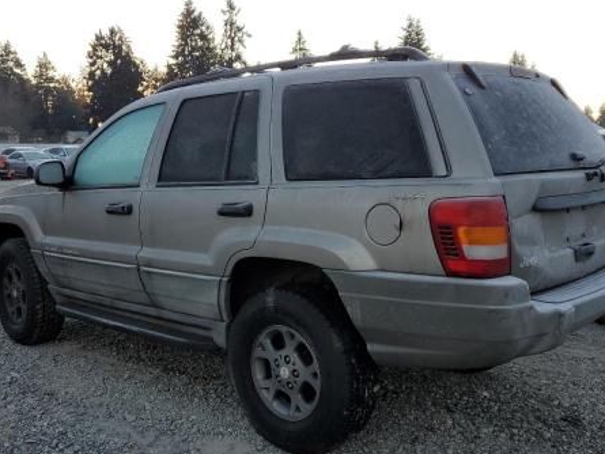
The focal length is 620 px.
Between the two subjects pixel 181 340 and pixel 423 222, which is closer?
pixel 423 222

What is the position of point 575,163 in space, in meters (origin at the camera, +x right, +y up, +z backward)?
(1.35, 0.31, -3.15)

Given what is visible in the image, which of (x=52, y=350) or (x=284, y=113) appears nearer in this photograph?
(x=284, y=113)

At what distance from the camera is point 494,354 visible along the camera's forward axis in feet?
8.36

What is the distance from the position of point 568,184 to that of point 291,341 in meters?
1.51

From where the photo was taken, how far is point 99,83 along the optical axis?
227ft

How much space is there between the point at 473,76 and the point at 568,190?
700mm

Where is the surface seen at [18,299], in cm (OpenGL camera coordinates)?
(-220, -56, -472)

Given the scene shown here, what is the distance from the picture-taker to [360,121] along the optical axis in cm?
288

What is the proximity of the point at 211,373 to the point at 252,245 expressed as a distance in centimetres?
145

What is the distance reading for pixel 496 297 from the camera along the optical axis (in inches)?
97.6

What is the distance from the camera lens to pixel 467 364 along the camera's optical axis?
2612mm

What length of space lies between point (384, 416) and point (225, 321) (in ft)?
3.39

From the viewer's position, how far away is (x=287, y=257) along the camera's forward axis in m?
2.91

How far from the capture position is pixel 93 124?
232 feet

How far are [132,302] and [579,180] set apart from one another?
2623mm

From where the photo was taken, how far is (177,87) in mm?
3905

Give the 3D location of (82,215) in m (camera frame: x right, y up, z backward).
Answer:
(-1.46, 0.08, -4.06)

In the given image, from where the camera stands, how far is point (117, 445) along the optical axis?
10.2 ft

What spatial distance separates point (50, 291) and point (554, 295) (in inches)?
133

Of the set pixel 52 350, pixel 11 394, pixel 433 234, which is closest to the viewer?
pixel 433 234

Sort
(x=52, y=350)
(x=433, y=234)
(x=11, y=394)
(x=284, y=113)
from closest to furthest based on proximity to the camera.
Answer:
1. (x=433, y=234)
2. (x=284, y=113)
3. (x=11, y=394)
4. (x=52, y=350)

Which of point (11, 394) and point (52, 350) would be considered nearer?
point (11, 394)
